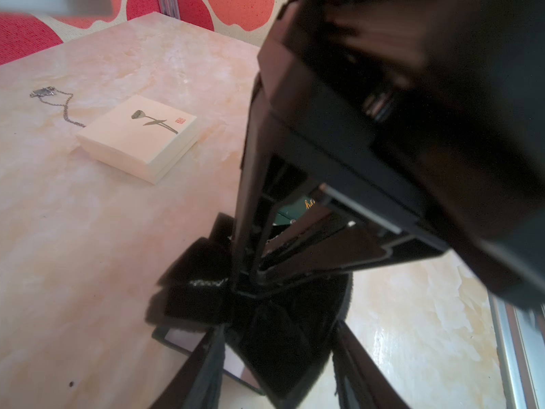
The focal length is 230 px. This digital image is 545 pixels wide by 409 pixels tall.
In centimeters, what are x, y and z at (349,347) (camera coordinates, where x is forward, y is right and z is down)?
(7.7, 2.6, 4.5)

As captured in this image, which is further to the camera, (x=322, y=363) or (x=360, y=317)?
(x=360, y=317)

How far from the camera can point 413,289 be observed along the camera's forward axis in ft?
0.718

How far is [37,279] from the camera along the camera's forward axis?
19.4cm

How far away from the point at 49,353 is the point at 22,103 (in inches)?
12.78

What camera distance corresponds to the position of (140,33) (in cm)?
47.6

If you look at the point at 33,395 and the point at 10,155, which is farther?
the point at 10,155

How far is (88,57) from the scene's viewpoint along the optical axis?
1.318ft

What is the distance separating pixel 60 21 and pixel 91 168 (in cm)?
37.6

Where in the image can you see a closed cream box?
(138,137)

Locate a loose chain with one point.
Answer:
(43, 92)

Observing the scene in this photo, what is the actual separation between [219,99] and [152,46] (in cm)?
21.3

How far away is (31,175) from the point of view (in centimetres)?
25.2

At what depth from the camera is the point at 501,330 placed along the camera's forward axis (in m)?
0.205

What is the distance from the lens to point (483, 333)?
0.202m

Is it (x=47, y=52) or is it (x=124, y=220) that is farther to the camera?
(x=47, y=52)

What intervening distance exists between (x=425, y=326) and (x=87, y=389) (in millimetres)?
262

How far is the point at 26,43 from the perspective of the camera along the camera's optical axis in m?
0.402

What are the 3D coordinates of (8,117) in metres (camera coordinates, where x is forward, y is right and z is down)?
(0.298, -0.332, -0.103)
